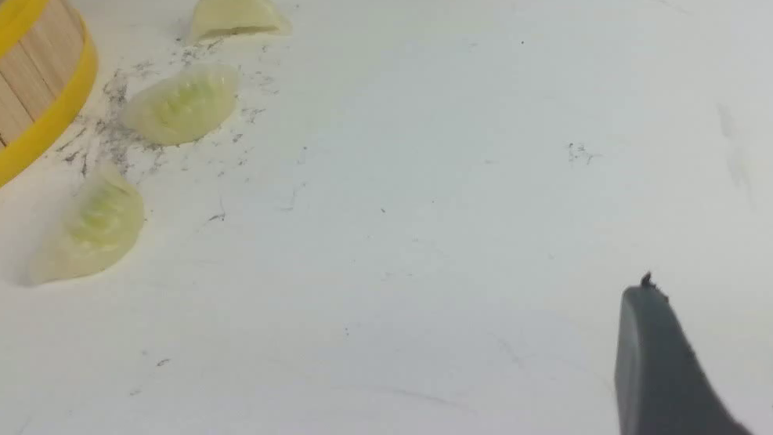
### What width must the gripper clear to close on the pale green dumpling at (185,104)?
33 mm

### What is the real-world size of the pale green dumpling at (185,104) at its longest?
55 mm

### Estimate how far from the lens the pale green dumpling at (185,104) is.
348 mm

